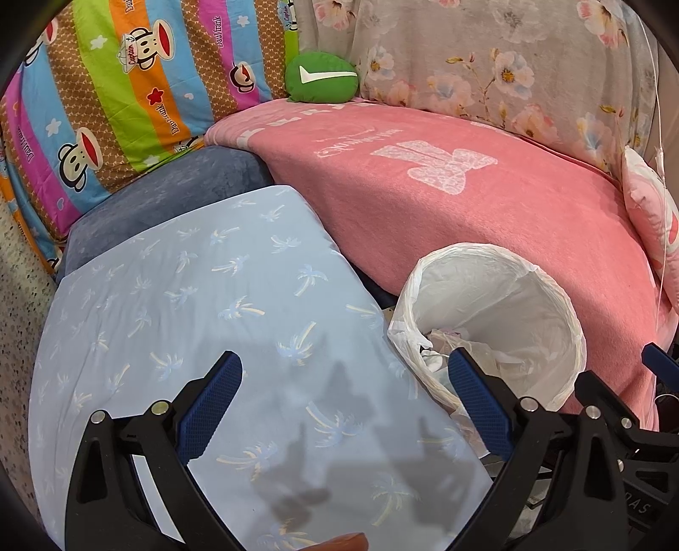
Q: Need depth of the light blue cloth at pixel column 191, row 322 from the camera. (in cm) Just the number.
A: 28.0
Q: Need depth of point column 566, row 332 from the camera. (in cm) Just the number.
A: 24.2
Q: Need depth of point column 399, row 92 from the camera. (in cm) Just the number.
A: 91.1
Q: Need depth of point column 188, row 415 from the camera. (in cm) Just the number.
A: 6.0
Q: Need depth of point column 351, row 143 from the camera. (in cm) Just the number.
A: 55.4
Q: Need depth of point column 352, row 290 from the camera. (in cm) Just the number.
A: 31.1
